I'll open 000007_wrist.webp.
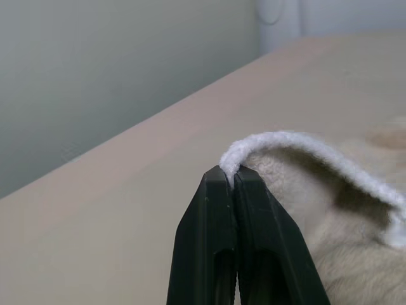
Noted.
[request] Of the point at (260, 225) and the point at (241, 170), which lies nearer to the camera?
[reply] The point at (260, 225)
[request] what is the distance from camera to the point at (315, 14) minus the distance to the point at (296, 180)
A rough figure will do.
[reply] About 76 cm
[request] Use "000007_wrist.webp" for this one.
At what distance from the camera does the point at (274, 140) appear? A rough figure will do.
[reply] About 9 cm
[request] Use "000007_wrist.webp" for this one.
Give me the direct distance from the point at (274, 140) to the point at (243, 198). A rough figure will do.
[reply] About 3 cm
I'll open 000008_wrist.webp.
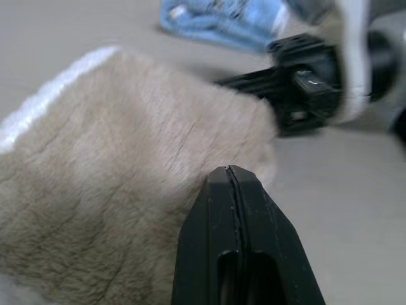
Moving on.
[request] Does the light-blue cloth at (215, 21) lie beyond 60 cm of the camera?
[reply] No
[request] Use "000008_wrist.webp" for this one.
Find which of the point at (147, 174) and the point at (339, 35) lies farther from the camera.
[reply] The point at (339, 35)
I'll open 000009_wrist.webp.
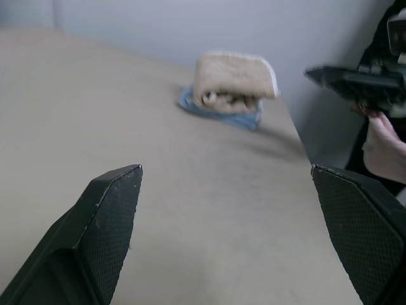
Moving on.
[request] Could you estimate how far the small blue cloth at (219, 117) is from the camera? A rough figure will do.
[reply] About 46 cm
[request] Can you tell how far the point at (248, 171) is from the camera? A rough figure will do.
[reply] About 32 cm
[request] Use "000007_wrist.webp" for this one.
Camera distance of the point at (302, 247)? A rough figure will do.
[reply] About 6 cm
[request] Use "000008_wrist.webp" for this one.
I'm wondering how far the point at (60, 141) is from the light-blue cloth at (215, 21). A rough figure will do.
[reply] About 27 cm
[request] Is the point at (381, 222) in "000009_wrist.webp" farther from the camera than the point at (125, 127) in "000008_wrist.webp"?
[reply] No
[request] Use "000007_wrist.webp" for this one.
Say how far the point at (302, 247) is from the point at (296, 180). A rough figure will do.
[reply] About 4 cm
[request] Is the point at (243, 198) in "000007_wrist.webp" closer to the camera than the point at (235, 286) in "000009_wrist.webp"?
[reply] Yes
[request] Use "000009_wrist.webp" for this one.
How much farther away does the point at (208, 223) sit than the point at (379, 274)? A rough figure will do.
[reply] About 17 cm
